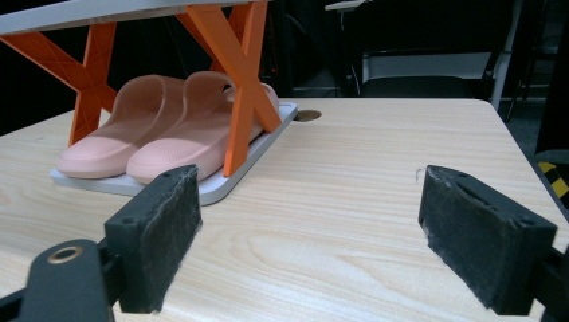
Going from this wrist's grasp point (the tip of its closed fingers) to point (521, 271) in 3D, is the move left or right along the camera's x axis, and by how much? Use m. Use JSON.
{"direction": "right", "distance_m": 0.043}

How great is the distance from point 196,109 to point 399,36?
743 mm

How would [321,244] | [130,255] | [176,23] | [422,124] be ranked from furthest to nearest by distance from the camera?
[176,23], [422,124], [321,244], [130,255]

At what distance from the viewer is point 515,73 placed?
174.6 cm

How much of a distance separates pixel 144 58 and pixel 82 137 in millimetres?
1323

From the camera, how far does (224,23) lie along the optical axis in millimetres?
250

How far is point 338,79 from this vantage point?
7.471ft

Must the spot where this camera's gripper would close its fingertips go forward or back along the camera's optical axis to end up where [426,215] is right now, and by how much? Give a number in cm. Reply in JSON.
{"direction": "back", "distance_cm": 2.1}

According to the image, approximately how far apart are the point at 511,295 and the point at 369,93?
1.182 m

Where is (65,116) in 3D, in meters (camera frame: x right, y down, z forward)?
(-0.465, -0.098, 0.616)

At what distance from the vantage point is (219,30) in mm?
245

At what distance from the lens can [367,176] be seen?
28.0 cm

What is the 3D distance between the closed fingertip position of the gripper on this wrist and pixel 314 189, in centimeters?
16.0

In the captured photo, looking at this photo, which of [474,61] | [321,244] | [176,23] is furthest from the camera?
[176,23]

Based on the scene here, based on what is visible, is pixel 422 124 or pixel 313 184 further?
pixel 422 124

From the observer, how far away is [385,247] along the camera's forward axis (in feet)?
0.656

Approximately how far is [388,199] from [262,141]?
16.2 cm

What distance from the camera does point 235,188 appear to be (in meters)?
0.287

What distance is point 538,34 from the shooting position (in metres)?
1.625

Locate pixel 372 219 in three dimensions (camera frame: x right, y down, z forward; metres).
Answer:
(0.069, 0.045, 0.226)

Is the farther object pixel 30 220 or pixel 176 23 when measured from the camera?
pixel 176 23

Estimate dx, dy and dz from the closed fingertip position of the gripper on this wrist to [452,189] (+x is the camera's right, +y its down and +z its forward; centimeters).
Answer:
(3.7, -0.1, -3.4)

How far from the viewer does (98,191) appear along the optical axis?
31.1 cm

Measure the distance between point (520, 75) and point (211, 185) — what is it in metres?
2.164

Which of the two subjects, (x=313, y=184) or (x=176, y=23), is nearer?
(x=313, y=184)

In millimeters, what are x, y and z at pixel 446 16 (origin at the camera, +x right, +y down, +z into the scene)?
(451, -402, 799)

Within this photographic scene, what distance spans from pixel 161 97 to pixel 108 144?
0.422 feet
